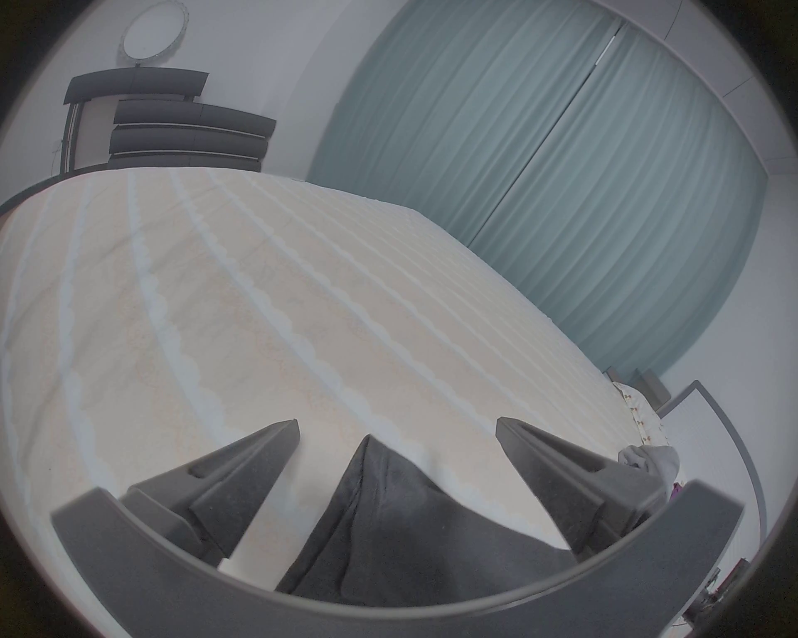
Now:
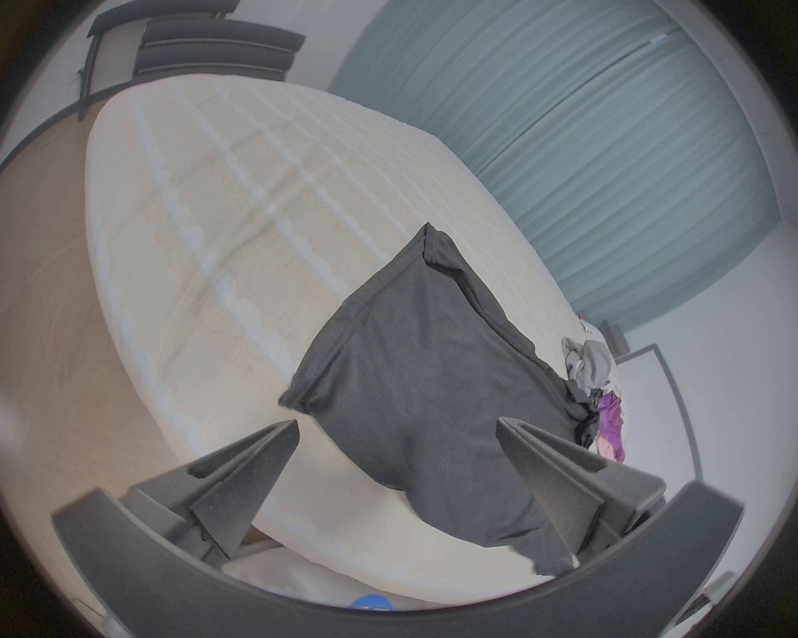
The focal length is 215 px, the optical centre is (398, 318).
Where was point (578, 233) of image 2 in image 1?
[591, 283]
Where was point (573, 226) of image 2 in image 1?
[585, 276]
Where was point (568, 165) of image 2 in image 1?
[565, 210]
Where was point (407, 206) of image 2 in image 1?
[323, 391]
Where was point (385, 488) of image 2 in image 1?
out of view
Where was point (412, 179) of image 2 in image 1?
[359, 293]
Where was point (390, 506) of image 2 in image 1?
out of view
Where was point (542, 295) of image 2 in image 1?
[585, 397]
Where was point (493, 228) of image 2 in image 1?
[507, 323]
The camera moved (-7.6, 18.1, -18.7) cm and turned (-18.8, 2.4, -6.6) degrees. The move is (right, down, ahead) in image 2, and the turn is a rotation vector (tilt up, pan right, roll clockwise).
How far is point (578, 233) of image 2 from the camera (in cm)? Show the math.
Match in image 1: (591, 283)
Lens distortion: too large to triangulate
Depth by eye ≈ 115.6 cm
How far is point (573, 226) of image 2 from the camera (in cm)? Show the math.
Match in image 1: (585, 276)
Lens distortion: too large to triangulate
Depth by eye ≈ 114.9 cm
